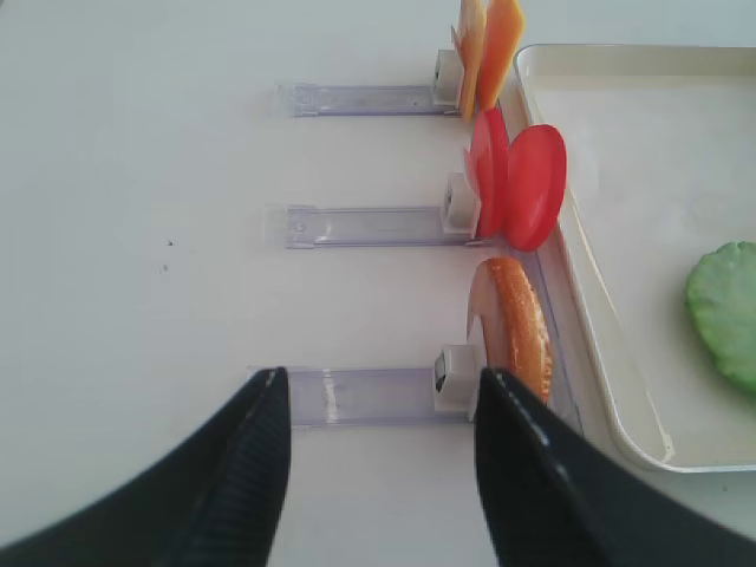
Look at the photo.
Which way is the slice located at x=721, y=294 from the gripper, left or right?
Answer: right
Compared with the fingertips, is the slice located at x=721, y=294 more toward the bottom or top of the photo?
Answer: top
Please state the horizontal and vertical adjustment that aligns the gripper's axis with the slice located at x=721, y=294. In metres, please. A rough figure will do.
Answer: 0.21 metres to the right and 0.08 metres down
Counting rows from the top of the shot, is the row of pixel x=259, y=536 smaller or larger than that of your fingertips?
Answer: larger
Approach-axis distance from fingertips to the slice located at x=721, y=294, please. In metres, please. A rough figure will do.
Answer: 0.22 metres
